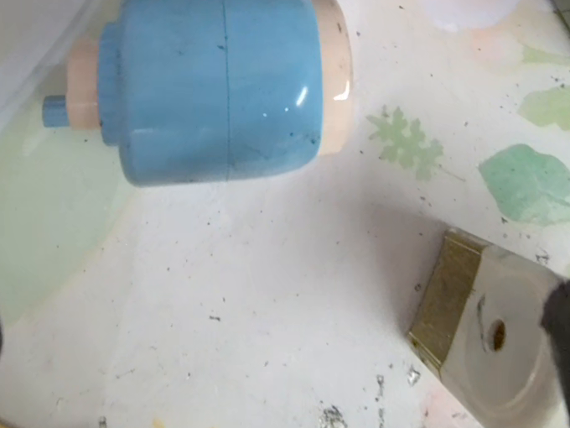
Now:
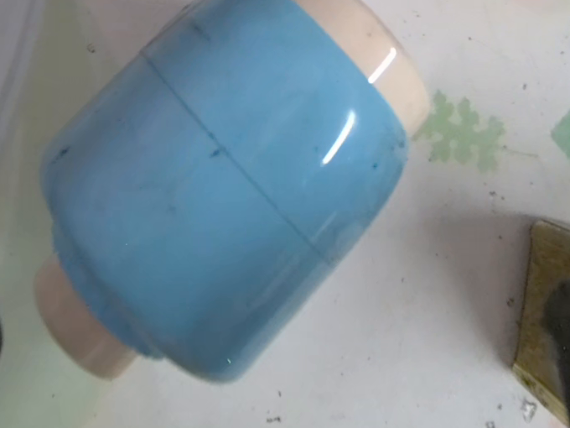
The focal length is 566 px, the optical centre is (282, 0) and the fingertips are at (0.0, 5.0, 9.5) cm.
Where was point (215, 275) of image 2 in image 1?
[185, 147]
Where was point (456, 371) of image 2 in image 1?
[363, 327]
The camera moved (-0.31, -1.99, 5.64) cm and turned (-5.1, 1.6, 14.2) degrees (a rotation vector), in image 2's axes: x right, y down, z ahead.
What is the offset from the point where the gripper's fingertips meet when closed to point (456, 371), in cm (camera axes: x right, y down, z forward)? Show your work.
Same point in image 1: (363, 327)
Lens distortion: small
Corrected for the turn = (363, 327) rotated by (5.1, -1.6, -14.2) degrees = (412, 236)
Parallax in y = 236 - 371 = -135 px
Pixels from centre = 236 - 0 = 236 px
Depth = (focal length · move down - pixels from centre · move ahead) / parallax = (566 · (-1.99) - 236 · 5.64) / (-135) = (-1126.34 - 1331.04) / (-135) = -2457.38 / (-135) = 18.2 cm
Right of the camera ≈ 5.6 cm
Down from the camera ≈ 11.2 cm
Offset = (right, down, depth) - fingertips = (5.6, 11.2, 18.2) - (0.0, 5.0, 9.5) = (5.6, 6.2, 8.7) cm
Is that point where the fingertips would close? no
